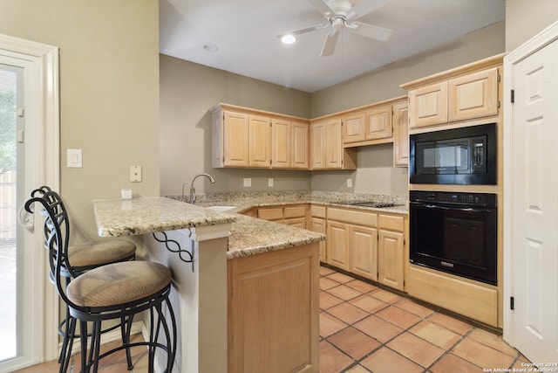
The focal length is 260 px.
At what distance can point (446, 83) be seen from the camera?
7.63 feet

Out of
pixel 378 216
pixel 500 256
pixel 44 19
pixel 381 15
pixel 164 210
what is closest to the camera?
pixel 164 210

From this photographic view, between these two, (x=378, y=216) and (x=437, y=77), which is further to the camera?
(x=378, y=216)

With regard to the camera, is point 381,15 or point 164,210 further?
point 381,15

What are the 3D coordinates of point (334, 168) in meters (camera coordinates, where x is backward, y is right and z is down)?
(-3.90, 0.83, -0.27)

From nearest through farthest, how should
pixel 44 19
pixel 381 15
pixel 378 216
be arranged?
pixel 44 19 → pixel 381 15 → pixel 378 216

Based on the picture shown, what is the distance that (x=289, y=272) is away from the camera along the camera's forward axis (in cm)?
129

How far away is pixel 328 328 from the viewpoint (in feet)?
7.07

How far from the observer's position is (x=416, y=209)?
2557mm

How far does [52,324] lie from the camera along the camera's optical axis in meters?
1.74

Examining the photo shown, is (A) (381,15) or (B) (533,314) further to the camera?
(A) (381,15)

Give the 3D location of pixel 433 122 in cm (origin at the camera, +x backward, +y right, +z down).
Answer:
(-242, 143, -59)

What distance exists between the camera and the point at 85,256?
4.92 feet

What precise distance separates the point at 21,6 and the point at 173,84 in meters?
1.73

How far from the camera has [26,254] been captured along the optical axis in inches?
66.4

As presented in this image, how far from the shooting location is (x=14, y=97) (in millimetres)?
1639

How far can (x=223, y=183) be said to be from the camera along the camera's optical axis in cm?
376

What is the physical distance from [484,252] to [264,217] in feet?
7.51

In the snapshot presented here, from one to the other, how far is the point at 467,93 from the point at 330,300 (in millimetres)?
2259

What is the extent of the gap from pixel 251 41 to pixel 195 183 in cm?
187

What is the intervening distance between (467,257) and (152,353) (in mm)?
2417

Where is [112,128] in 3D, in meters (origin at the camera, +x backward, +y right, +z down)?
(-1.92, -1.23, -0.42)

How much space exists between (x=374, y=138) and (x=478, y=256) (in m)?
1.73
